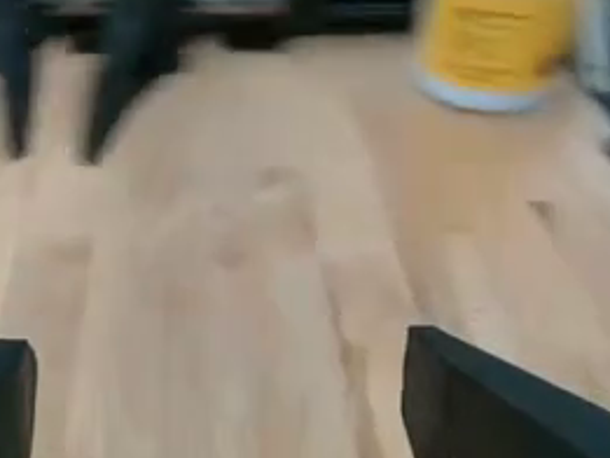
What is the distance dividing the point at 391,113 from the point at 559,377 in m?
0.256

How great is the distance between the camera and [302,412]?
37.8cm

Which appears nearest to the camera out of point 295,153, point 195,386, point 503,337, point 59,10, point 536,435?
point 536,435

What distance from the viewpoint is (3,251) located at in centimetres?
44.4

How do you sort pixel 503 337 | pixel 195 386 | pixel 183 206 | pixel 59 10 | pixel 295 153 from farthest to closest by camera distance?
1. pixel 295 153
2. pixel 183 206
3. pixel 503 337
4. pixel 195 386
5. pixel 59 10

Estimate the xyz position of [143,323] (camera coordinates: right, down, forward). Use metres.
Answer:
(-0.089, 0.052, 0.412)

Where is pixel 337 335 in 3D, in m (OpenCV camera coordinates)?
(0.015, 0.057, 0.419)

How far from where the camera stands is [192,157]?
535 millimetres

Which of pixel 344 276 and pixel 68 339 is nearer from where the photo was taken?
pixel 68 339

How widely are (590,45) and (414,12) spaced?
0.491 ft

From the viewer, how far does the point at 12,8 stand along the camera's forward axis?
27.6cm

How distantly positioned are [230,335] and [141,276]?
0.225 feet

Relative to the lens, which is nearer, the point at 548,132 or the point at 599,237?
the point at 599,237

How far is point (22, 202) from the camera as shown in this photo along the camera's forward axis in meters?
0.482

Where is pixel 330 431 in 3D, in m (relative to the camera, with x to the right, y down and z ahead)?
(0.010, 0.096, 0.372)

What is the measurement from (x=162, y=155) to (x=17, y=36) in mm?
260

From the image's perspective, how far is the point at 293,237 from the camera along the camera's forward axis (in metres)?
0.478

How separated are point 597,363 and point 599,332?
0.024m

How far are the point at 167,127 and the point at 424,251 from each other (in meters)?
0.213

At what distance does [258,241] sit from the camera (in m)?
0.473

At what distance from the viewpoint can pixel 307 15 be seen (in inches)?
27.24

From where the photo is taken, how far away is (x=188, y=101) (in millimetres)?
594
